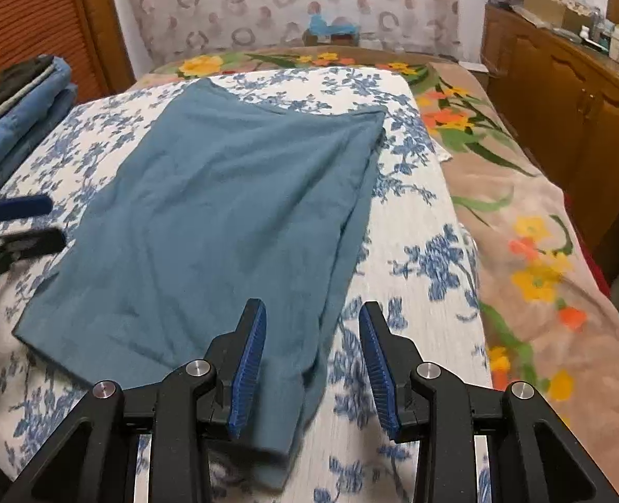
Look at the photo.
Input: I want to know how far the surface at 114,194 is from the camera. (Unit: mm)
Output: I'd say 230 mm.
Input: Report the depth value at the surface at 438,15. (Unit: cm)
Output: The depth is 144.5 cm.
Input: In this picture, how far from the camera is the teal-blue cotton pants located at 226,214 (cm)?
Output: Around 20.6 cm.
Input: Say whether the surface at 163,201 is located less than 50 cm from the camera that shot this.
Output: yes
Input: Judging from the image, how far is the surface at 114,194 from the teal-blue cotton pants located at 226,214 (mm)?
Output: Best guess: 113 mm.
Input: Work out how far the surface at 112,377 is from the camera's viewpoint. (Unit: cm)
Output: About 13.2 cm from the camera.
